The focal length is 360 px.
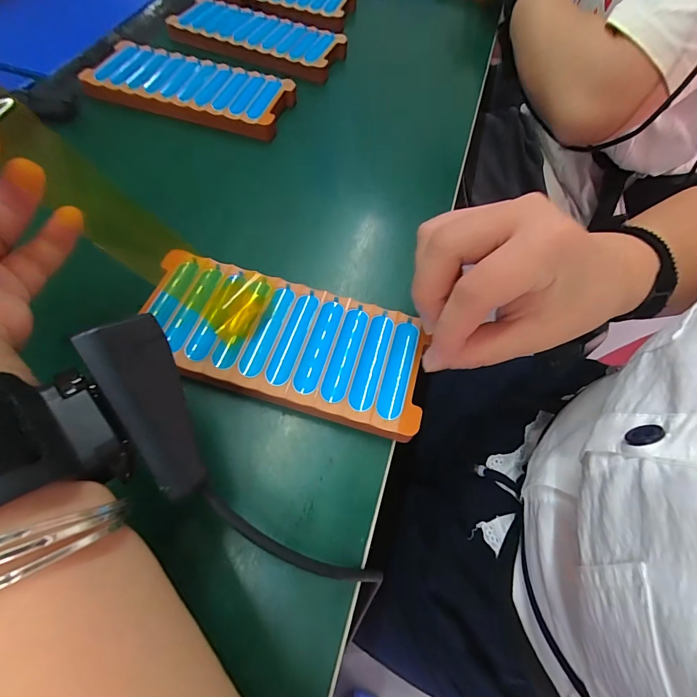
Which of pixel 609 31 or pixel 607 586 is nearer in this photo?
pixel 607 586

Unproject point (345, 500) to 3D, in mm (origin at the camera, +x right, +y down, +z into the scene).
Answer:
(-2, 77, 185)

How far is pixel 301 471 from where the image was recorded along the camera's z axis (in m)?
0.191

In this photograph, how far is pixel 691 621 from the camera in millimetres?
120

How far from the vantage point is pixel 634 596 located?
0.138m

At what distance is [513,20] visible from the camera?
417mm

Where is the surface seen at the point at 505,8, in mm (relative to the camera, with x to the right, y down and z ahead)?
(182, -394, 421)

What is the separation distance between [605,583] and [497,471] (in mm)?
175

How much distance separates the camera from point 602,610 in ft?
0.501

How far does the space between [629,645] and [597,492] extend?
0.058m

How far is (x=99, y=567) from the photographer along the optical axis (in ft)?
0.333

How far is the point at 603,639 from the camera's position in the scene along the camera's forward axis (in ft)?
0.501

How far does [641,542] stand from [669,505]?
1.9 cm

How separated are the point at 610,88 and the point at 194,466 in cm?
42.7

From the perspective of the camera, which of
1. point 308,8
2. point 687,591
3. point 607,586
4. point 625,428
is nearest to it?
point 687,591

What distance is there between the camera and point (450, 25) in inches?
20.67

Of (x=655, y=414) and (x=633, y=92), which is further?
(x=633, y=92)

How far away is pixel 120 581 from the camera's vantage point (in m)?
0.105

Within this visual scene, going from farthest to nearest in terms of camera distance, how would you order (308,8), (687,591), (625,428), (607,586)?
(308,8) > (625,428) > (607,586) > (687,591)

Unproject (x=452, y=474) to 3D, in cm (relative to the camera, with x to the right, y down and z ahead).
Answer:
(9.7, 11.7, 33.9)

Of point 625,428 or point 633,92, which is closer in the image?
point 625,428

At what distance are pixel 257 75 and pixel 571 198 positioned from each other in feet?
1.561

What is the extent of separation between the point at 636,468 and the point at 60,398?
229 mm
